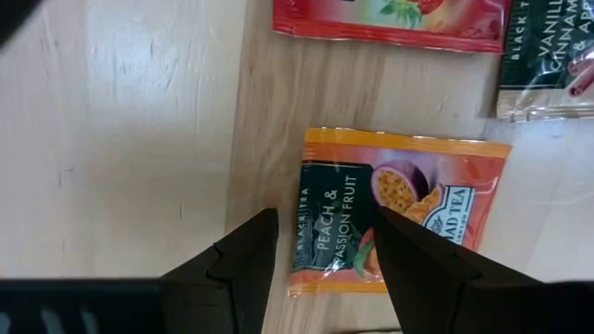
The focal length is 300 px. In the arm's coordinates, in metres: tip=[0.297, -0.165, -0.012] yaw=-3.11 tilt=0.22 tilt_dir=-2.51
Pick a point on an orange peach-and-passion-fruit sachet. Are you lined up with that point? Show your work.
Orange peach-and-passion-fruit sachet: pixel (408, 209)
Spot straight below the gripper: (326, 222)
Offset right in the image ≈ 0.027 m
Offset up in the image ≈ 0.006 m
Image right, in the arm's axes = (cos(yaw), sin(yaw)) = (cos(-3.11), sin(-3.11)) = (-1.000, -0.032)
Image up, in the arm's axes = (-sin(yaw), cos(yaw)) = (0.032, -1.000)
Move = offset right · image right + offset up · image up = 0.027 · (-1.000, -0.032) + 0.006 · (0.032, -1.000) = (-0.027, -0.007) m
New position = tip + move = (0.297, -0.165) + (-0.027, -0.007) = (0.270, -0.172) m
Distance to move = √((-0.027)² + (-0.007)²) = 0.028 m
Lined up (within 0.02 m)? 0.028 ≥ 0.02, so no
